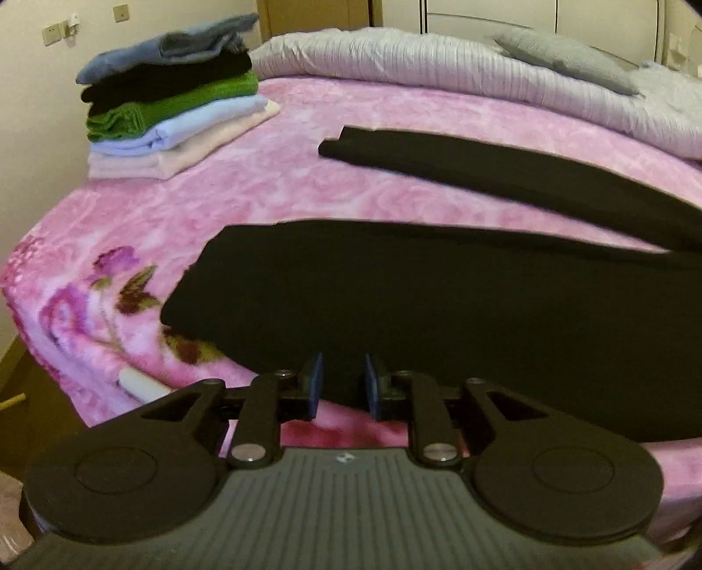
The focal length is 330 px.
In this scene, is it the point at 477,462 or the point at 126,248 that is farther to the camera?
the point at 126,248

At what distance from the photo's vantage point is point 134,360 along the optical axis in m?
0.20

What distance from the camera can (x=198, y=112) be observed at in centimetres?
40.0

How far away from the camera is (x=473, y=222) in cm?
29.6

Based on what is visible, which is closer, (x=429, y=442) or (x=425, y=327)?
(x=429, y=442)

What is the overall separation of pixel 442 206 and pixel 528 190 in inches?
4.27

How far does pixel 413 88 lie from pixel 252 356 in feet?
2.64

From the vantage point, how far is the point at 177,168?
39.4cm

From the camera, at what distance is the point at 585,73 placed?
0.57m

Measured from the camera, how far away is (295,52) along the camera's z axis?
0.79 meters

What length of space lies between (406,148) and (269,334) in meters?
0.31

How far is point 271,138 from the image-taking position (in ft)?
1.59

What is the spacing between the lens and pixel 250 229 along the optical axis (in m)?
0.27

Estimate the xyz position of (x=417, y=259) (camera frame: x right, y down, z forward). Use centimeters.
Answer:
(5.2, -1.4, 23.9)

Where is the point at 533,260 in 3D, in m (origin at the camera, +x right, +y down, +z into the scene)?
(0.153, -0.015, 0.237)

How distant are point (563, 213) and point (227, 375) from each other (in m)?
0.37

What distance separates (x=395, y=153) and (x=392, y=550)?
1.319ft

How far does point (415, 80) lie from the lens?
727mm

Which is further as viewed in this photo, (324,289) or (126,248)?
(126,248)

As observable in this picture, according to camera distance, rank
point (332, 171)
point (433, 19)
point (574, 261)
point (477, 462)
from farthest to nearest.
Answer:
point (433, 19) → point (332, 171) → point (574, 261) → point (477, 462)

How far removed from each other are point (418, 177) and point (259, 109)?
357mm

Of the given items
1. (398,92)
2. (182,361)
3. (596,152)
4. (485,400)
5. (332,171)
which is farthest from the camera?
(398,92)

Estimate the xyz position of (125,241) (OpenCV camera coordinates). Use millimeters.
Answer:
(-233, -39, 286)
